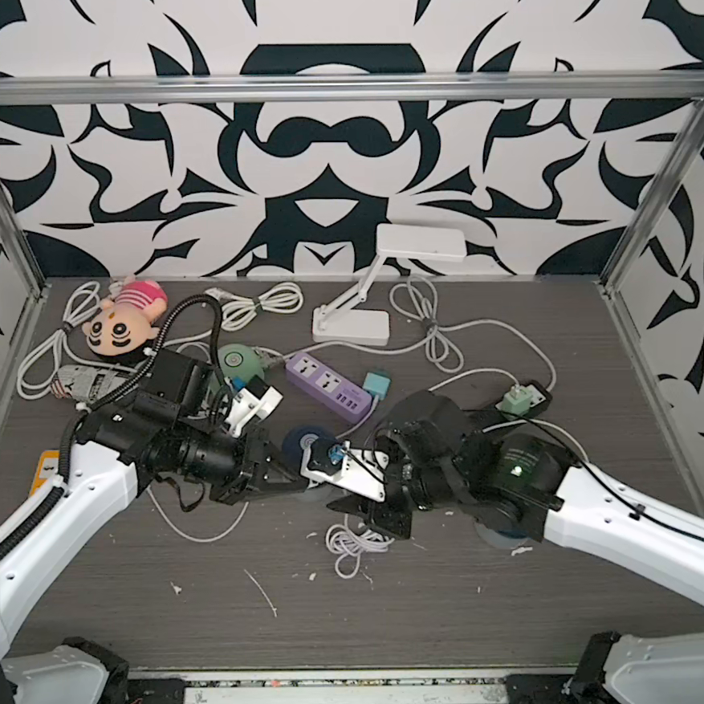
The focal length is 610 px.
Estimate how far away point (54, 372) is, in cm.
106.1
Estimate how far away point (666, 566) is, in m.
0.46
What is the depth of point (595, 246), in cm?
120.6
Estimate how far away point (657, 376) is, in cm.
113.4
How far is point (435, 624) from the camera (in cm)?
82.2
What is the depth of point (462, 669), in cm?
78.3
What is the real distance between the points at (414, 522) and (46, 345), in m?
0.71
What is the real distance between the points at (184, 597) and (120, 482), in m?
0.39
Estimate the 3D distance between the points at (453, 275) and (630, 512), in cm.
82.4
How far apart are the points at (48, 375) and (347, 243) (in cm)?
60.2
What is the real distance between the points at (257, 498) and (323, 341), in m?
0.46
